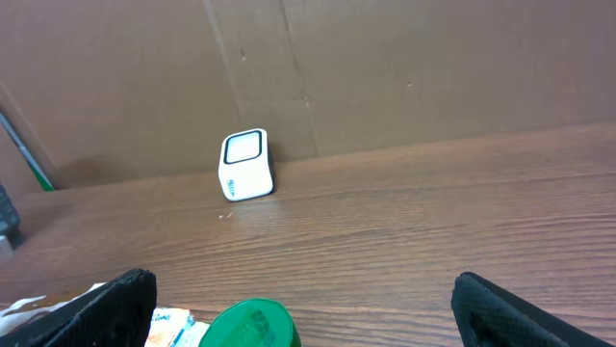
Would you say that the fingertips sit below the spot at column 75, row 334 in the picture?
No.

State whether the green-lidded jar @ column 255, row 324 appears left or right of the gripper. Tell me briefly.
That's left.

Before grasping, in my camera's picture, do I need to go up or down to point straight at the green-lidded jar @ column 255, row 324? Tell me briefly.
The answer is down.

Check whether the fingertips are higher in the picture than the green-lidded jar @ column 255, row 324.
Yes.

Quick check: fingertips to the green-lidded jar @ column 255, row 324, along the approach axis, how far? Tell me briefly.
Estimated 7.0 centimetres.

